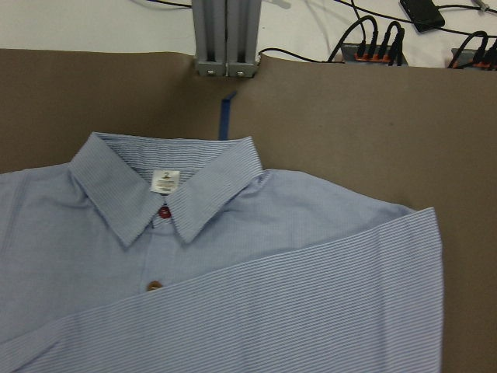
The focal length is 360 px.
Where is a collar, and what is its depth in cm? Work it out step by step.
Position in the image: (104, 163)
Edge pixels: (83, 188), (237, 193)
Size in pixels = sqrt((237 - 83)^2 + (193 - 188)^2) = 154 px
Real size ≈ 14.9 cm
Depth = focal length * real size / size in pixels = 360 * 14.9 / 154 = 34.8 cm
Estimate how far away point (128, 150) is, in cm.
37.0
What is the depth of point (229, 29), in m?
0.341
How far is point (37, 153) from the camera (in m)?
0.365
